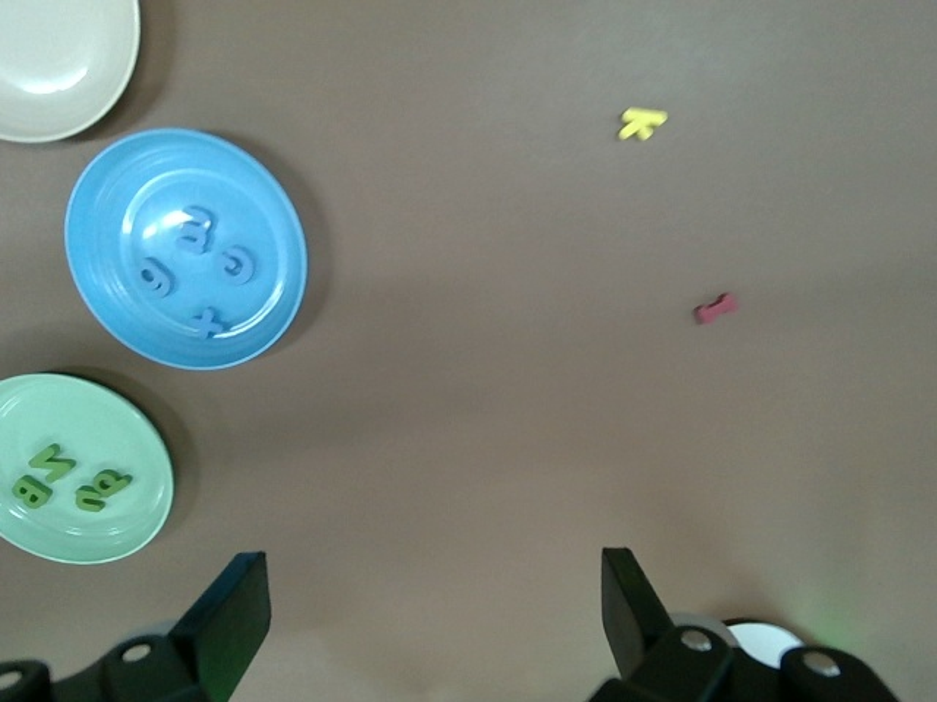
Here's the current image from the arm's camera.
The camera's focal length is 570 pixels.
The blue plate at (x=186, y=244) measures 20 centimeters across.
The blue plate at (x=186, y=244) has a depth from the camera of 49 centimeters.
